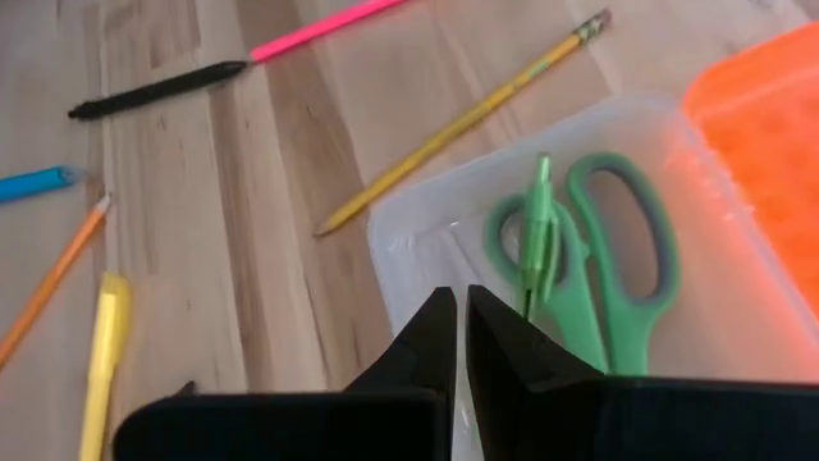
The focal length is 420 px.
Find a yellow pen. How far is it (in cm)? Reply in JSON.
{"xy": [115, 290], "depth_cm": 24.1}
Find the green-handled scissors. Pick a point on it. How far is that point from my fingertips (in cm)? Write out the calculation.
Where the fingertips would meet: at (456, 302), depth: about 10.9 cm
Green-handled scissors: at (632, 314), depth: about 16.3 cm
Forward = object depth - fingertip depth = 16.3 - 10.9 = 5.4 cm
Right of the fingertips: about 7.5 cm
Down from the fingertips: about 1.4 cm
Distance = sqrt(forward^2 + right^2 + down^2) = sqrt(5.4^2 + 7.5^2 + 1.4^2) = 9.3 cm
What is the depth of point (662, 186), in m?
0.176
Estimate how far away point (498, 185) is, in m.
0.186
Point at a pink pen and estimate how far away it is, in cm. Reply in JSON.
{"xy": [316, 30], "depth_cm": 26.0}
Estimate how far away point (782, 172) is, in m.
0.167
